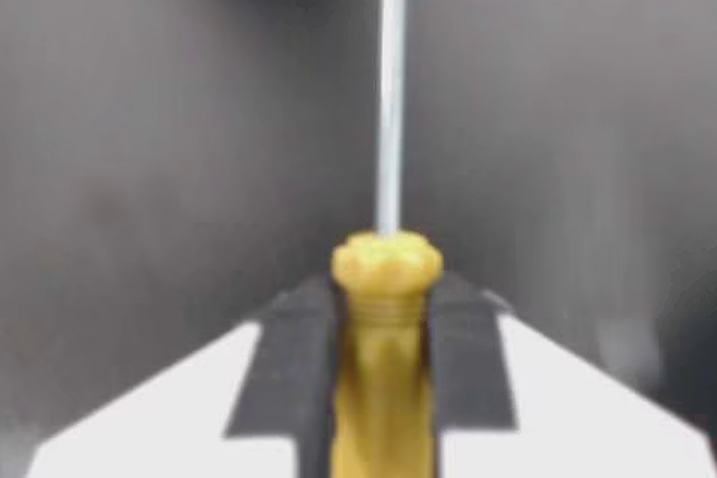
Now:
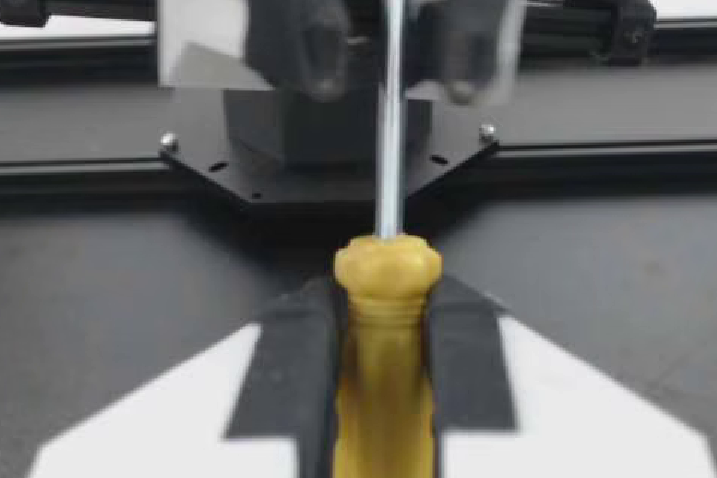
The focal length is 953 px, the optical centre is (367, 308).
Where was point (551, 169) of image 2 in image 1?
out of view
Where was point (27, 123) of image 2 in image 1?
out of view
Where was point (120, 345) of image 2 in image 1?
[60, 89]
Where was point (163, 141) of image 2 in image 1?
out of view
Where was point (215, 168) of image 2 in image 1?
out of view
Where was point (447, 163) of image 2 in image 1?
out of view
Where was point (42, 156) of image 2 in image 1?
out of view
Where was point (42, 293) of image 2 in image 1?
out of view
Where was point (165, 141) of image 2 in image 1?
out of view
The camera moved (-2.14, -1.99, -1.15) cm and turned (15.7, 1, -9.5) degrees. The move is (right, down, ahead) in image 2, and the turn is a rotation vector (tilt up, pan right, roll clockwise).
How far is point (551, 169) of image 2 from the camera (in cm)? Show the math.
Match in image 1: out of view, so can't triangulate
Estimated depth: about 58.8 cm
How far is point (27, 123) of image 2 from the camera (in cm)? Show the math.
Match in image 1: out of view, so can't triangulate
Estimated depth: about 64.2 cm
